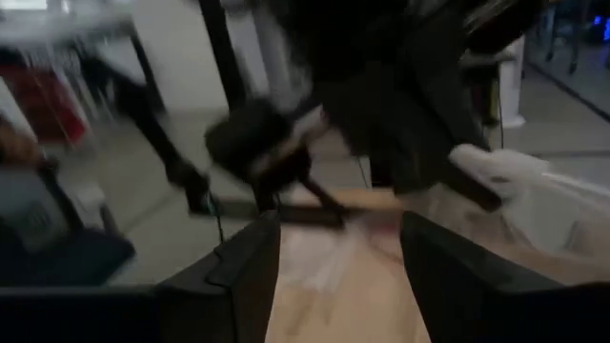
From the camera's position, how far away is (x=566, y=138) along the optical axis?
232.7cm

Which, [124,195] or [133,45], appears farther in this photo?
[133,45]

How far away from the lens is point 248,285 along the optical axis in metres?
0.068

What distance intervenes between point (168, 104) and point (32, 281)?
4.149m

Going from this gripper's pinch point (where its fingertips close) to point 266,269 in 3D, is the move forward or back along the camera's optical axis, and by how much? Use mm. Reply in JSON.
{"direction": "back", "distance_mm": 26}

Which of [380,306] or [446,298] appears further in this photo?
[380,306]

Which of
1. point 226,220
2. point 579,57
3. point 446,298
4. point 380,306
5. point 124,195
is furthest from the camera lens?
point 579,57

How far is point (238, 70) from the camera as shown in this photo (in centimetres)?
64.7

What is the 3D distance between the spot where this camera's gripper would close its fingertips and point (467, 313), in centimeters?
5.1

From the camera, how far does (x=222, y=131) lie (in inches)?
6.64

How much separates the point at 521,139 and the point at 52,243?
310.1 centimetres

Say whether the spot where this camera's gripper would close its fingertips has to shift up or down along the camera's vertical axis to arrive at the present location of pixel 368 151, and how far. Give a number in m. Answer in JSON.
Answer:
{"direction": "up", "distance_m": 0.030}

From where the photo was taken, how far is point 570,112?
2.715 m

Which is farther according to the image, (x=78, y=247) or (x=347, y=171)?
(x=347, y=171)

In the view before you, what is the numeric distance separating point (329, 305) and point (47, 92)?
15.451 ft

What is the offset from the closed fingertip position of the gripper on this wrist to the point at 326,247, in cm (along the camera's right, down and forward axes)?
(3.0, 14.1, 55.4)

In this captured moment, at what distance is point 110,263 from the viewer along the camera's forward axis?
1.172 meters

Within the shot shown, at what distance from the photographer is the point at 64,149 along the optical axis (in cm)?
409.4

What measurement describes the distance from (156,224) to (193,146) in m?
1.671

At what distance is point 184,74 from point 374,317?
480.5 centimetres

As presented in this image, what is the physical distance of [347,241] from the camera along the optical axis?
666 mm

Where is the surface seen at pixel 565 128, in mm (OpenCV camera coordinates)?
(2097, -363, 2483)

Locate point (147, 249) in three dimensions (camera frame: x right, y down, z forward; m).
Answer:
(-1.072, 0.511, 2.057)

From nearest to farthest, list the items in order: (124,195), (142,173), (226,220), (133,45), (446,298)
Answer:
1. (446,298)
2. (226,220)
3. (124,195)
4. (142,173)
5. (133,45)

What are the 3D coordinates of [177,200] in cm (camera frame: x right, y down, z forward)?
(-112.5, 24.0, 267.6)

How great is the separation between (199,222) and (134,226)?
574 millimetres

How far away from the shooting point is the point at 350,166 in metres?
2.741
